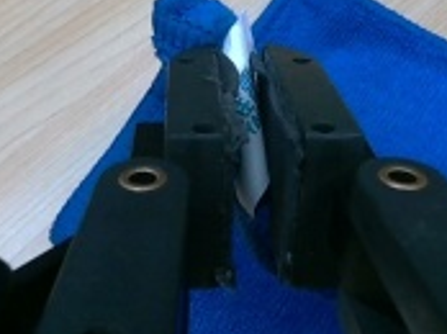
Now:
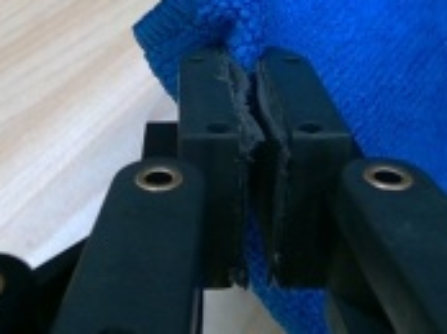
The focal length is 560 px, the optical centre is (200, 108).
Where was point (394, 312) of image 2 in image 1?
on the gripper
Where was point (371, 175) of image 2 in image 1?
on the gripper
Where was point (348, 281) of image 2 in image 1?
on the gripper
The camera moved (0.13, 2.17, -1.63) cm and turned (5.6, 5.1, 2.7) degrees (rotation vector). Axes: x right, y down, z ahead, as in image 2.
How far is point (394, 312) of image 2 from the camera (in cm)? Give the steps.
Same point in image 1: it moves with the camera, so can't triangulate
Depth by eye ≈ 6.0 cm
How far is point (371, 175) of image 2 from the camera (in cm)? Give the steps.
Same point in image 1: it moves with the camera, so can't triangulate
Depth by eye ≈ 7.6 cm
